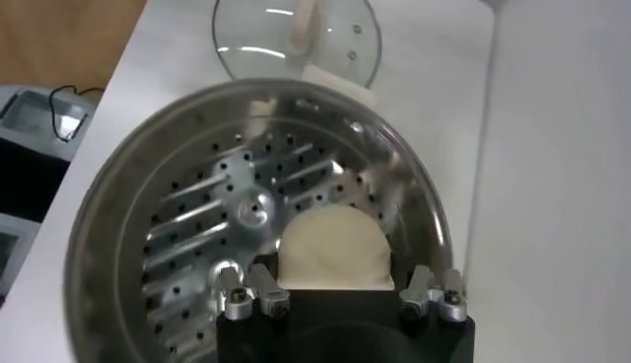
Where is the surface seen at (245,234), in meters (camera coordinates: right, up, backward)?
(-0.072, -0.050, -0.316)

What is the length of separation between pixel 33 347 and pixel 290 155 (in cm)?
38.6

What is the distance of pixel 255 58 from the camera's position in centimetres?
50.8

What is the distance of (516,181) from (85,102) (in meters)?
1.115

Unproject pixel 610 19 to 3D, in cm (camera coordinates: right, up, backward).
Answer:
(36.5, 20.5, -40.3)

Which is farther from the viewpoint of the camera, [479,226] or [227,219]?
[479,226]

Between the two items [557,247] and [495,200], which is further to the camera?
[495,200]

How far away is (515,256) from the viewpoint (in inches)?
17.07

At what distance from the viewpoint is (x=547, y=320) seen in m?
0.361

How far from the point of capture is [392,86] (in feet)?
1.804

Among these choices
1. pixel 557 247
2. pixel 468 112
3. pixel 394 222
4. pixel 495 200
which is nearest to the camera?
pixel 394 222

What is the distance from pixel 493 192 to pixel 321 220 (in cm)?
39.9

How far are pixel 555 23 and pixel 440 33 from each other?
0.575 feet

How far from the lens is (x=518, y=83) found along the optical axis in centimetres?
53.1

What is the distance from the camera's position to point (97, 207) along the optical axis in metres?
0.239

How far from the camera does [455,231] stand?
0.517 metres

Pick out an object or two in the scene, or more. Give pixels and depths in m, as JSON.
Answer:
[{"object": "bun", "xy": [332, 252], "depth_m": 0.218}]

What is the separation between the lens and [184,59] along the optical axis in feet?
1.607
